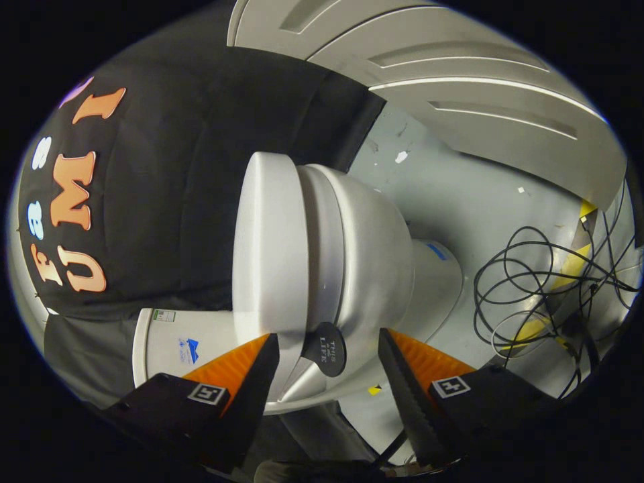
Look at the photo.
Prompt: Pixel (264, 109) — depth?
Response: ~719 mm

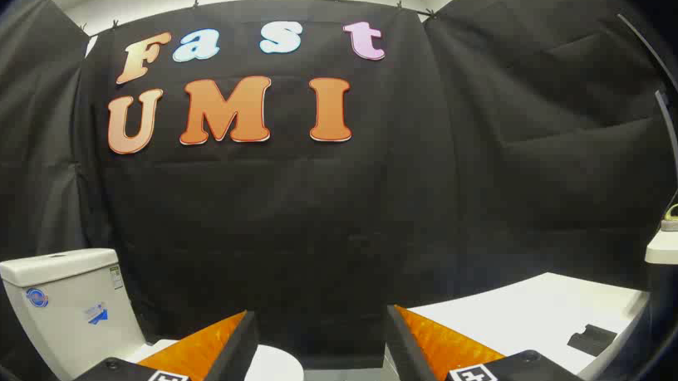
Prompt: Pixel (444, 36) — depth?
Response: ~1183 mm

